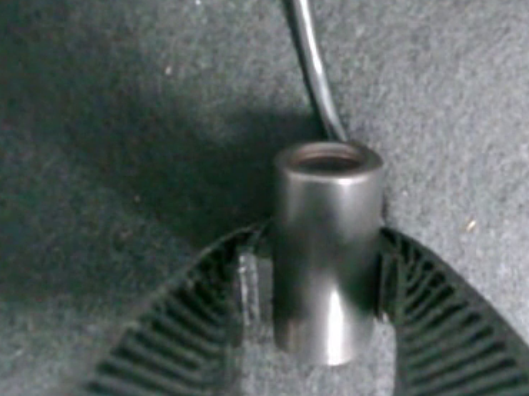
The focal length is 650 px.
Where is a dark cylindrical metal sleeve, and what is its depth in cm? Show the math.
Location: (328, 180)
Endpoints: (321, 364), (331, 142)
Span in the image = sqrt((331 - 321)^2 + (364 - 142)^2) = 222 px
True span: about 3.8 cm
Depth = focal length * true span / span in the image = 650 * 3.8 / 222 = 11.1 cm
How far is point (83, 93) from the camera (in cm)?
12.3
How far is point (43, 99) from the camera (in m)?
0.123
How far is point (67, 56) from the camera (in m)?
0.122
